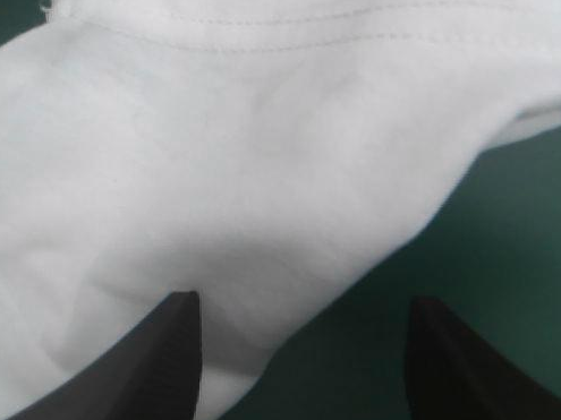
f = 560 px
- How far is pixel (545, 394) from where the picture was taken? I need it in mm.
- approx. 82 mm
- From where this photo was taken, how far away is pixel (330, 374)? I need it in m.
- approx. 0.15 m
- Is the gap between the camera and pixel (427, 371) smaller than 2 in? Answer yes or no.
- no
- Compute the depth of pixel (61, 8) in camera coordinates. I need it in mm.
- approx. 131 mm
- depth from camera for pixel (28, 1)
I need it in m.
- approx. 0.14 m
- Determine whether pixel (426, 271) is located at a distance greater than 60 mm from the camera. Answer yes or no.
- yes
